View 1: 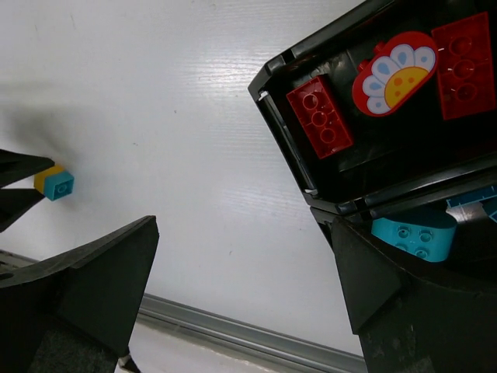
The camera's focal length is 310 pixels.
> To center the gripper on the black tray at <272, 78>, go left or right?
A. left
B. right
B
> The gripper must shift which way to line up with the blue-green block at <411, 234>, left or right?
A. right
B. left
A
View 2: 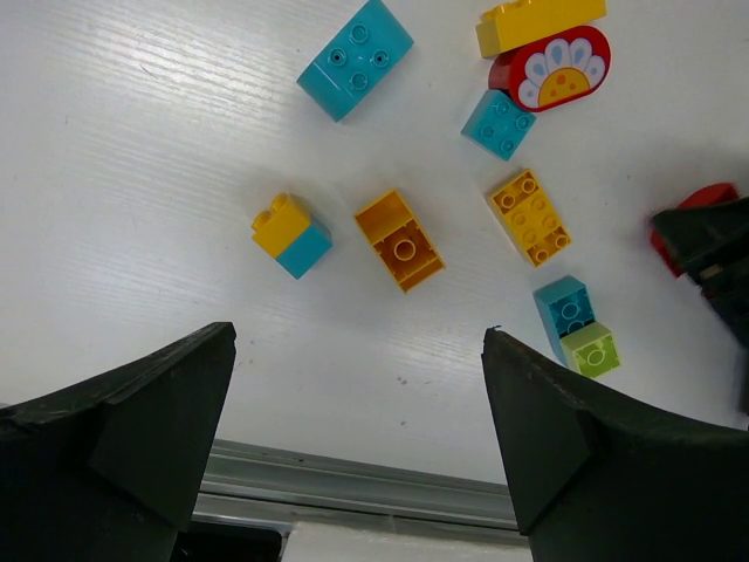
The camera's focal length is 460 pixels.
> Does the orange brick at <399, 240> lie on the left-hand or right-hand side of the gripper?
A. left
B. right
B
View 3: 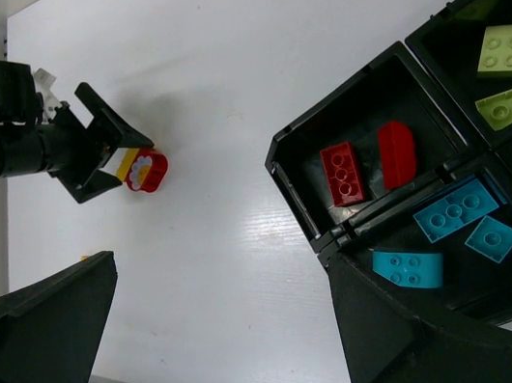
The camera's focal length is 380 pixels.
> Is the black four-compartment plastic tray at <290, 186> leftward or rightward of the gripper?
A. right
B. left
A
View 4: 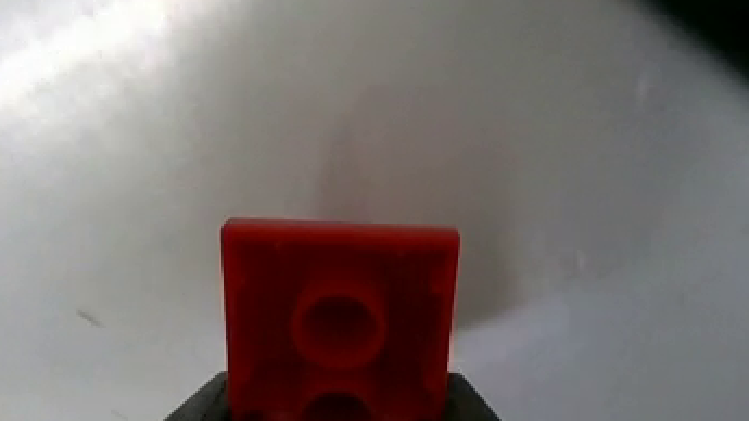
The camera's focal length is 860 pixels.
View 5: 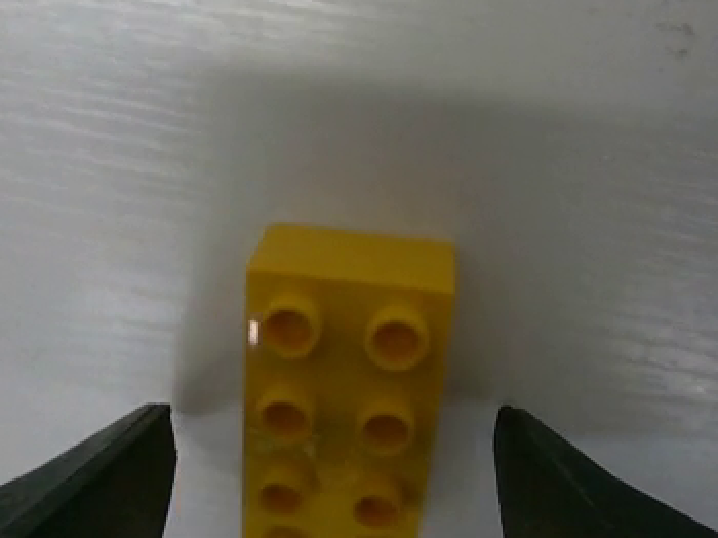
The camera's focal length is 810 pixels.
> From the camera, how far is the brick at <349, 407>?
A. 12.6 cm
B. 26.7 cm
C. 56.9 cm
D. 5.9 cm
A
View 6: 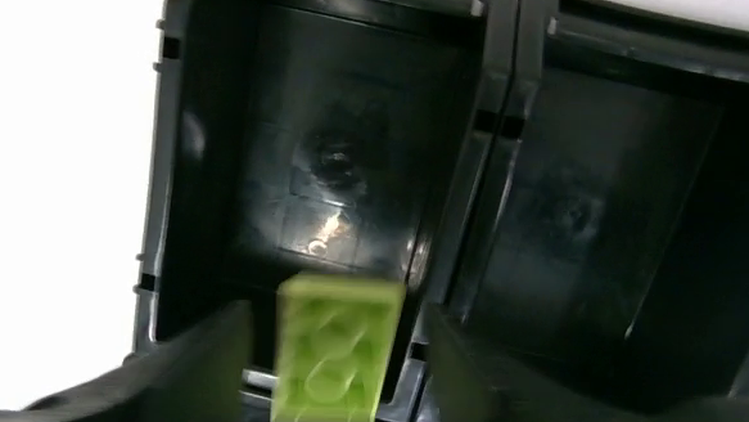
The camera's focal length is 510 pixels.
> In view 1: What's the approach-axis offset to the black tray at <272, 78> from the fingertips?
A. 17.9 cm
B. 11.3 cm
B
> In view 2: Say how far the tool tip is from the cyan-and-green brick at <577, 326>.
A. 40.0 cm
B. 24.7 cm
B
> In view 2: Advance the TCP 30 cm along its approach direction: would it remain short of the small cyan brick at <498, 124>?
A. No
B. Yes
A
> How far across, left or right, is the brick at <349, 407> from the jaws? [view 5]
right 0.4 cm
